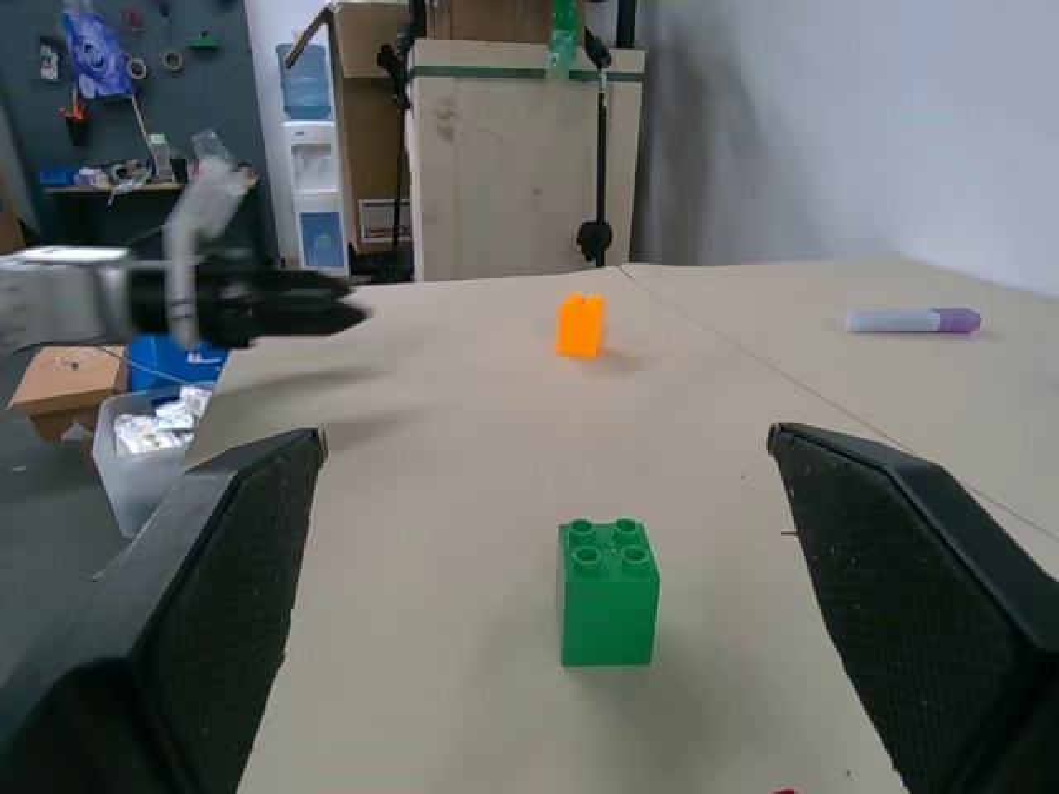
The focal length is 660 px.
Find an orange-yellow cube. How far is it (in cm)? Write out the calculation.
Location: (583, 315)
Edge pixels: (581, 295), (581, 356)
Size in the image = 356 − 295 = 61 px
Physical size ≈ 4.6 cm
Depth = focal length × physical size ÷ size in the image = 660 × 4.6 ÷ 61 = 49.8 cm
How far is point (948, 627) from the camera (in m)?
0.064
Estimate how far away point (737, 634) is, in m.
0.236
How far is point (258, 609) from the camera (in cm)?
7.7
